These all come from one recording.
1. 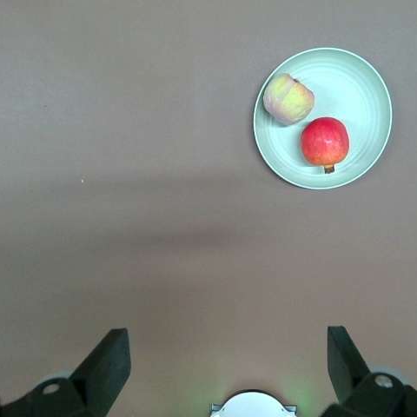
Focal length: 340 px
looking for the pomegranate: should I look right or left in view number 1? right
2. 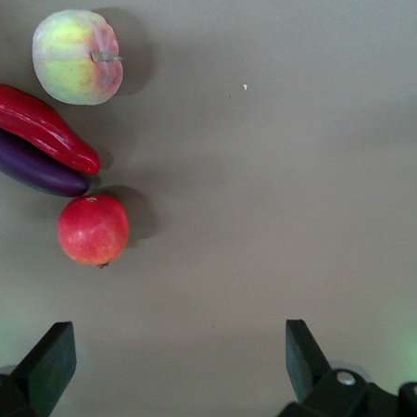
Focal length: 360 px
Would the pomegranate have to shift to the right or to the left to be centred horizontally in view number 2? right
